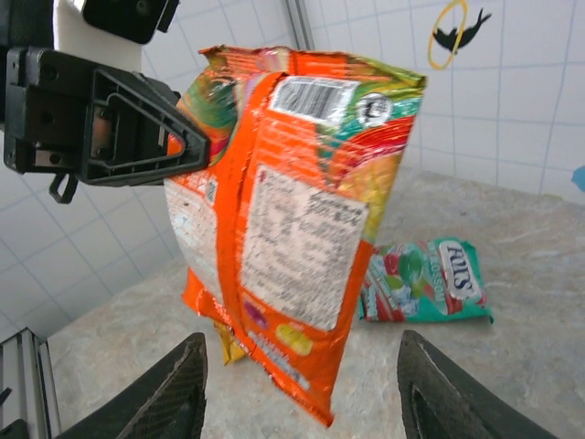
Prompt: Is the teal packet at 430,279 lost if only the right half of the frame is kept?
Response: no

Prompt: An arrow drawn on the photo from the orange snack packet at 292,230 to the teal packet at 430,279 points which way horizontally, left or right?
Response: right

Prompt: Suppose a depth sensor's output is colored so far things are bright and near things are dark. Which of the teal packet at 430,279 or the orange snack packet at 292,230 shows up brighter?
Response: the teal packet

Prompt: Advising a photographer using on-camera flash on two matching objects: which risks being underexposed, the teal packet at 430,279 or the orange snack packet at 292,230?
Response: the teal packet

